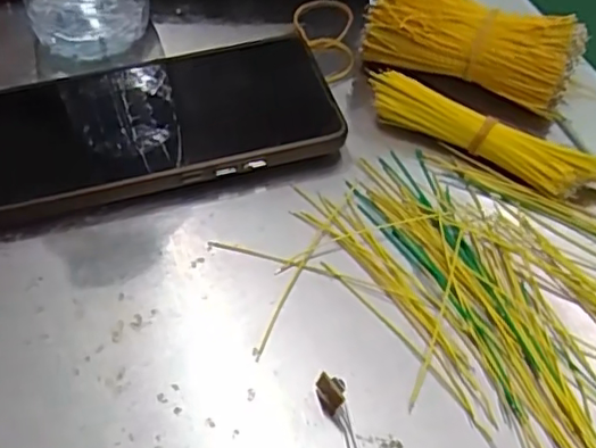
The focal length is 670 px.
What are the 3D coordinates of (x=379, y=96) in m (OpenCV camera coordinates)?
(0.038, -0.060, 0.321)

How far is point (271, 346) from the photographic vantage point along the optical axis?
253mm

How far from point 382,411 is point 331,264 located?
6.5 centimetres

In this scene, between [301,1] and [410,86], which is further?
[301,1]

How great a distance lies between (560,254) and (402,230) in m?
0.07

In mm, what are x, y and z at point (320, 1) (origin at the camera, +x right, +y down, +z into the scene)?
(12, -125, 386)

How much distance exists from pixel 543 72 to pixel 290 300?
0.16 m

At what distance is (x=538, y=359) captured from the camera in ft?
0.83

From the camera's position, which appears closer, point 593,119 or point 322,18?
point 593,119

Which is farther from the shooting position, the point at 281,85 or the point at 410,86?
the point at 281,85

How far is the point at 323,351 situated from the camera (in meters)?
0.26

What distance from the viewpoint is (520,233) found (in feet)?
0.95

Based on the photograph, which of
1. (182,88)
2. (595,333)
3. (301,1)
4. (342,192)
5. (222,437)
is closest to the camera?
(222,437)

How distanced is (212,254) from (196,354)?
0.05 metres

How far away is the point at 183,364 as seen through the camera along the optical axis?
0.812 ft

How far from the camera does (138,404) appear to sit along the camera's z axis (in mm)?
238

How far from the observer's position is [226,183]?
0.989 feet

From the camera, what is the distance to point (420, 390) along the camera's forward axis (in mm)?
246

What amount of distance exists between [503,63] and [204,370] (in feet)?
0.65

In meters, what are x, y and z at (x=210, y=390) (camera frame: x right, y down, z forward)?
(-0.032, 0.061, 0.242)

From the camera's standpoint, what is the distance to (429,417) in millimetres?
239

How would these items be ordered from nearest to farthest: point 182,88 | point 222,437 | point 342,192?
1. point 222,437
2. point 342,192
3. point 182,88

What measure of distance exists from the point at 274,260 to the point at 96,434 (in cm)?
9.6
